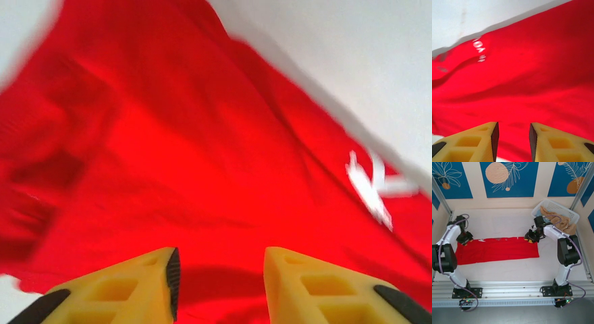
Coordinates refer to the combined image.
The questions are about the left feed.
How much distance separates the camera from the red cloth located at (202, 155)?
0.163 m.
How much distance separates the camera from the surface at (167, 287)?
0.077 m.
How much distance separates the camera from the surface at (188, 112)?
0.156 m.
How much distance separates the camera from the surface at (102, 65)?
0.143 m.
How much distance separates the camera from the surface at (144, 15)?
0.138 m.
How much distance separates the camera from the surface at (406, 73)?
0.158 m.
